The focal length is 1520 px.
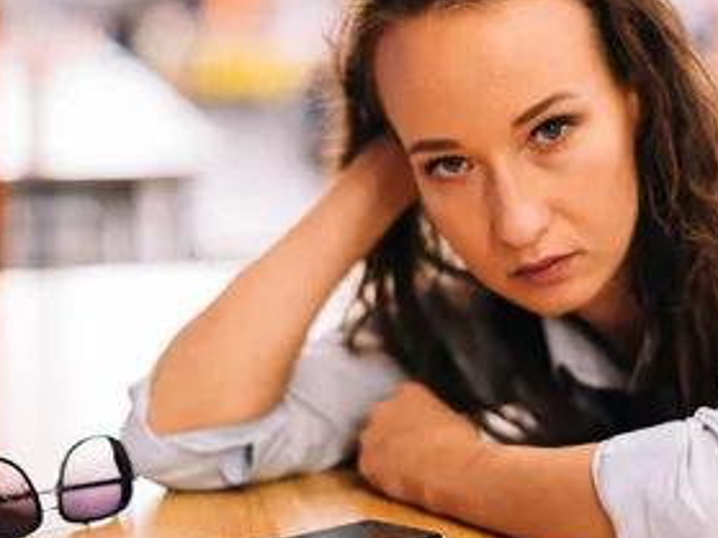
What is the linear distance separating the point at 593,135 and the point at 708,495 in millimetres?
417

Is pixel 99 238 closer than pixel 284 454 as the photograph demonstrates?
No

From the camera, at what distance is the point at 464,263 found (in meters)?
1.64

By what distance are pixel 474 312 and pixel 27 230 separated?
7710 millimetres

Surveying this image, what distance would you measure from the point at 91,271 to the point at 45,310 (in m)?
0.54

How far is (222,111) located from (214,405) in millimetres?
16648

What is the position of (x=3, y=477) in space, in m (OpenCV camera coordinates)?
(-0.30, 0.18, 1.33)

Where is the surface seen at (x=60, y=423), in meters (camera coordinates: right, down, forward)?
(-0.36, 0.19, 1.86)

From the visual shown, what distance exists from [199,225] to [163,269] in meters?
7.67

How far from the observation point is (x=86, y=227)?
916cm

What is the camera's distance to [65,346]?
7.93ft

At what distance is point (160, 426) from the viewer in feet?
5.07

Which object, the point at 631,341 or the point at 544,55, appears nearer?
the point at 544,55

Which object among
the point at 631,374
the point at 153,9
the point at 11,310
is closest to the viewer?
the point at 631,374

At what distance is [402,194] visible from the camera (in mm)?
1662

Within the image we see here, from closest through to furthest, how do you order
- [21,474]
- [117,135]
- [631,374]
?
[21,474] → [631,374] → [117,135]

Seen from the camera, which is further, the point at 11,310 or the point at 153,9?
the point at 153,9

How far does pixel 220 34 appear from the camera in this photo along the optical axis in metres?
19.2

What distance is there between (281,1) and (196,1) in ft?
4.63

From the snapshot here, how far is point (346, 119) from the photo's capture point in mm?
1719

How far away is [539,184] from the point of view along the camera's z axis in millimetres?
1373

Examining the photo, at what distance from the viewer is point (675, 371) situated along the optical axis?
1.51m

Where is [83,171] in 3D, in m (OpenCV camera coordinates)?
(-1.03, -0.37, 5.84)
